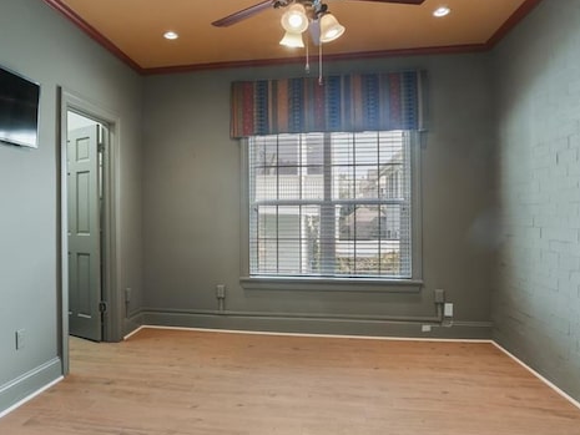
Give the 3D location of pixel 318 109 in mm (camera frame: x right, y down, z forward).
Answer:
(267, -1075, 3833)

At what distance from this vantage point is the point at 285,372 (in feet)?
9.56

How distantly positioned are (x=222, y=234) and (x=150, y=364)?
1484 mm

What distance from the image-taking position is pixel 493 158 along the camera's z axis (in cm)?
375

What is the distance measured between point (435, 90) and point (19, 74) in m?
3.49

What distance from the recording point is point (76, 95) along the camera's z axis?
288 cm

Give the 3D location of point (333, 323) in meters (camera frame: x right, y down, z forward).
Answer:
(0.42, 1.07, 3.86)

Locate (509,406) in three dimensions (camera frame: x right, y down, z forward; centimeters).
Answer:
(135, 119, 250)

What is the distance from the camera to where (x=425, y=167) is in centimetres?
383

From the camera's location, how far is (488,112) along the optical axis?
380cm

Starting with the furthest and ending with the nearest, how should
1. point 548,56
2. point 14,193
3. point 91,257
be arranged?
point 91,257
point 548,56
point 14,193

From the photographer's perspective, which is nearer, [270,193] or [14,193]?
[14,193]

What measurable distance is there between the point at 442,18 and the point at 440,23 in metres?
0.09

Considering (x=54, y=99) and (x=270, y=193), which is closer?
(x=54, y=99)

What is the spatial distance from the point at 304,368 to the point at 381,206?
175 centimetres

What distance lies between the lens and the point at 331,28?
90.0 inches

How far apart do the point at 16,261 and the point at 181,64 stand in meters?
2.54

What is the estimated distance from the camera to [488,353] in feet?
11.4

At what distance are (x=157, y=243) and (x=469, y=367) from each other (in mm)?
3106

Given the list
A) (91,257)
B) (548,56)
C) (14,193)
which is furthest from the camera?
(91,257)

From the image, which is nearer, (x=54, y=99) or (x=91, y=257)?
(x=54, y=99)

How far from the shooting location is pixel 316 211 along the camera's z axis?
392 cm

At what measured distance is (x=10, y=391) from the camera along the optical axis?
7.14 ft
